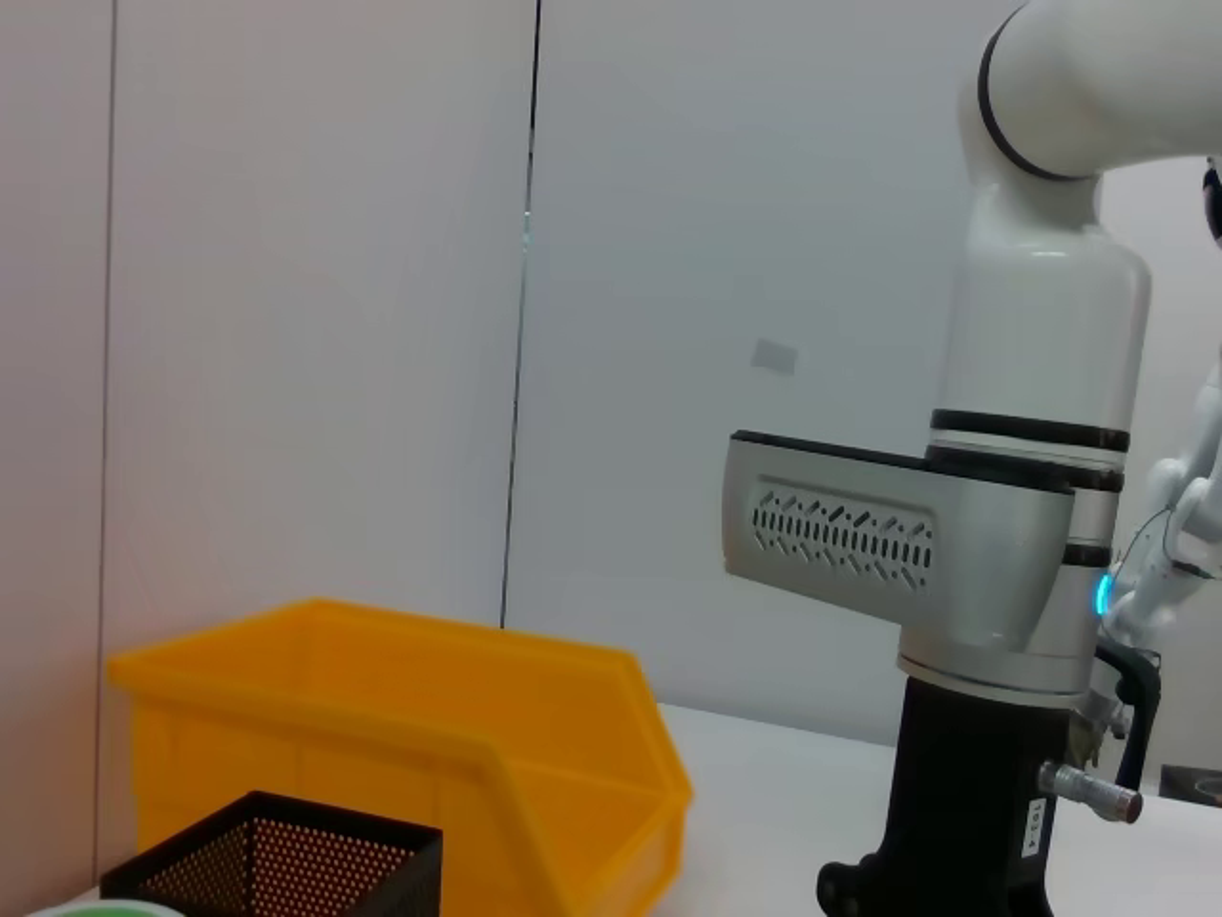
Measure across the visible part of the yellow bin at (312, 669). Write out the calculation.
Physical span: about 23.8 cm
Opposite edges: (134, 714), (685, 809)
Span in the image = sqrt((685 - 134)^2 + (809 - 714)^2) = 559 px
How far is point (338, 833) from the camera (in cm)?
37.6
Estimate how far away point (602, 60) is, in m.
0.859
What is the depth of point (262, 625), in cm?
56.4
